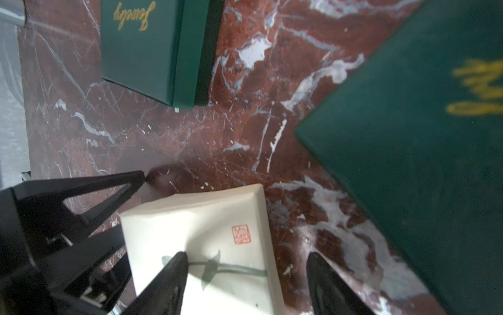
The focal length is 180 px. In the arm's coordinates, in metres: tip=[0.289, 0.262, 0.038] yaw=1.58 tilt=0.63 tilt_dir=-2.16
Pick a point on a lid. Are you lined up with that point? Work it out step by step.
Lid: at (207, 226)
Spot straight below the gripper: (246, 259)
Offset right in the image ~ -0.018 m
Offset up in the image ~ 0.017 m
Image right, in the arm's axes = (cos(yaw), sin(yaw)) = (cos(1.58), sin(1.58)) = (-0.009, 1.000)
Image up, in the arm's axes = (-sin(yaw), cos(yaw)) = (-1.000, -0.009)
Move = offset right * image right + offset up * image up = -0.018 * (-0.009, 1.000) + 0.017 * (-1.000, -0.009) = (-0.017, -0.018) m
Target = tip + move = (0.289, 0.262) + (-0.017, -0.018) = (0.272, 0.244) m
Length of the move = sqrt((-0.017)**2 + (-0.018)**2) = 0.025 m
Lined up (within 0.02 m)? 0.025 >= 0.02, so no
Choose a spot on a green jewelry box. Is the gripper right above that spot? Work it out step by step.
Green jewelry box: at (141, 52)
Spot straight below the gripper: (246, 259)
Offset right in the image ~ -0.071 m
Offset up in the image ~ 0.109 m
Image right, in the arm's axes = (cos(yaw), sin(yaw)) = (cos(1.58), sin(1.58)) = (-0.009, 1.000)
Image up, in the arm's axes = (-sin(yaw), cos(yaw)) = (-1.000, -0.009)
Move = offset right * image right + offset up * image up = -0.071 * (-0.009, 1.000) + 0.109 * (-1.000, -0.009) = (-0.108, -0.072) m
Target = tip + move = (0.289, 0.262) + (-0.108, -0.072) = (0.181, 0.190) m
Length of the move = sqrt((-0.108)**2 + (-0.072)**2) = 0.130 m
Lined up (within 0.02 m)? 0.130 >= 0.02, so no
